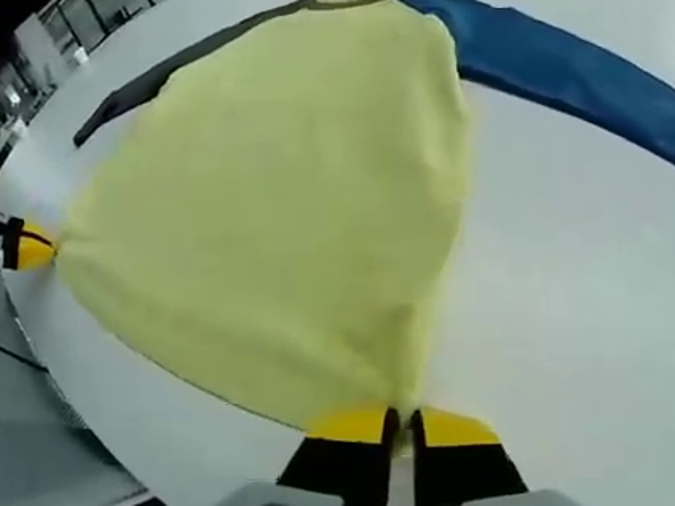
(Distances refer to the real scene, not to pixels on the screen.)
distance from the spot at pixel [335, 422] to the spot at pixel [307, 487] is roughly 3.2 cm
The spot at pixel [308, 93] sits 22.3 cm from the camera.
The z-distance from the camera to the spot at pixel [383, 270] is 14.1 cm.
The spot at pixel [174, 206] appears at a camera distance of 20.6 cm.
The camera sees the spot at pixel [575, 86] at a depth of 16.6 cm.
